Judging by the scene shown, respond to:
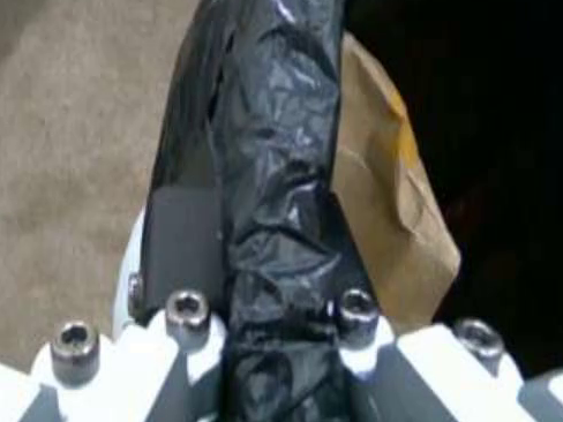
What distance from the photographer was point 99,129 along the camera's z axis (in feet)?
2.51

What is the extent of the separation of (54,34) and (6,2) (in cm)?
9.0

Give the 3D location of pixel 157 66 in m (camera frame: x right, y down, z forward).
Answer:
(-0.198, -0.174, 0.874)

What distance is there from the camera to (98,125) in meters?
0.77

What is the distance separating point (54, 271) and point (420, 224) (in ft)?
1.74

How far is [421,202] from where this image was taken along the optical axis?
0.670 ft

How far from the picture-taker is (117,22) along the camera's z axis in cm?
89.0

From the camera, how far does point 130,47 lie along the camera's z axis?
2.864ft

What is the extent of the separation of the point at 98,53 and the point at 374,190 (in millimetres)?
733

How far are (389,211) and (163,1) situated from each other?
2.769 ft

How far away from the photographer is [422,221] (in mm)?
204

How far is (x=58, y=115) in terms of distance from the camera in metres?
0.75

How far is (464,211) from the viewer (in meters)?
0.29

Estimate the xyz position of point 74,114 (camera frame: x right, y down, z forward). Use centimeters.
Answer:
(-29.3, -10.2, 75.8)

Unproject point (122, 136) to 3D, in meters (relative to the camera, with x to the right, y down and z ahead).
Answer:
(-0.225, -0.079, 0.772)

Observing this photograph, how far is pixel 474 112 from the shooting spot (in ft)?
0.83
